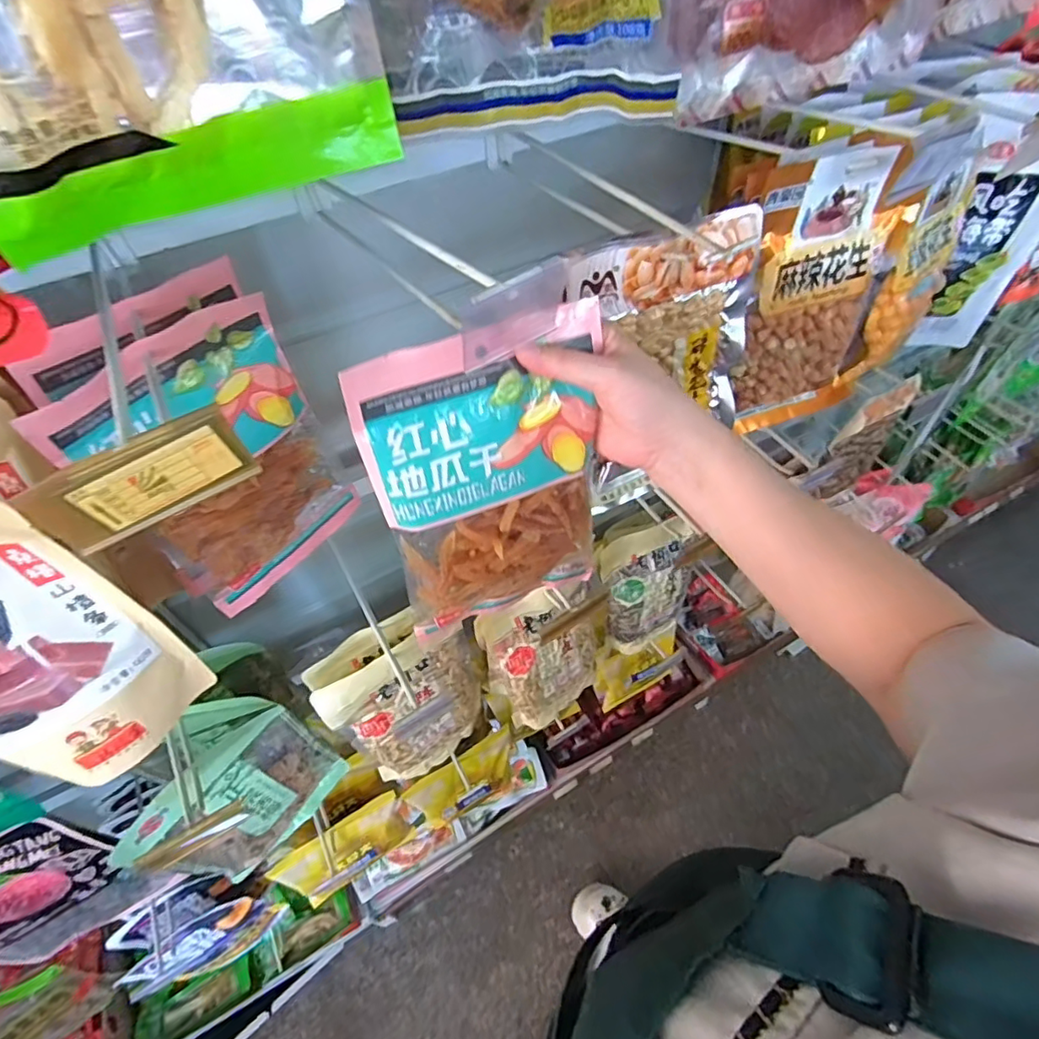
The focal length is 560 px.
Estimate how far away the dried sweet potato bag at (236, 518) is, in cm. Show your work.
Opposite edges: (130, 345), (282, 578)
Real size: about 20.9 cm
Size in the image = sqrt((282 - 130)^2 + (578 - 345)^2) = 278 px
Distance from the camera = focal length * real size / size in the image = 560 * 20.9 / 278 = 42.1 cm
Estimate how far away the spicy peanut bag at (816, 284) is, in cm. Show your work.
Opposite edges: (907, 142), (740, 433)
Real size: about 29.7 cm
Size in the image = sqrt((907 - 740)^2 + (433 - 142)^2) = 336 px
Distance from the camera = focal length * real size / size in the image = 560 * 29.7 / 336 = 49.5 cm
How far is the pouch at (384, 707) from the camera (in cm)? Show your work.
Opposite edges: (330, 729), (462, 627)
Real size: about 20.1 cm
Size in the image = sqrt((462 - 330)^2 + (729 - 627)^2) = 167 px
Distance from the camera = focal length * real size / size in the image = 560 * 20.1 / 167 = 67.4 cm
